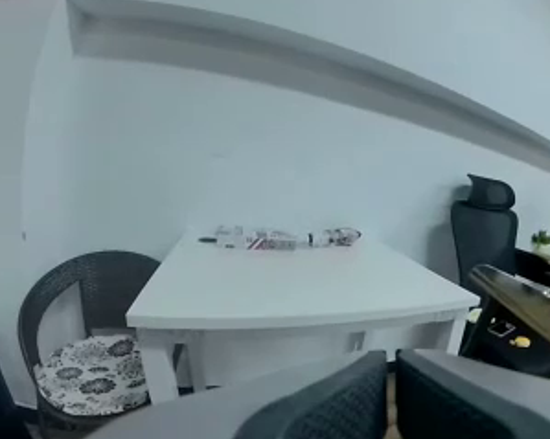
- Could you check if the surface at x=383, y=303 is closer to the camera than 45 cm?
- no
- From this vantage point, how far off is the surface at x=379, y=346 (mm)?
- 1300 mm, roughly.
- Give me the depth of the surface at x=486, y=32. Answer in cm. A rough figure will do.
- I'd say 91 cm.
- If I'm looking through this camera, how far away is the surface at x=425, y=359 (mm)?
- Looks like 84 mm.
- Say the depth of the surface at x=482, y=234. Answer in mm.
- It's roughly 1074 mm from the lens.
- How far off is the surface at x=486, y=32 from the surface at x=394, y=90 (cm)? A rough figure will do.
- Just about 60 cm.
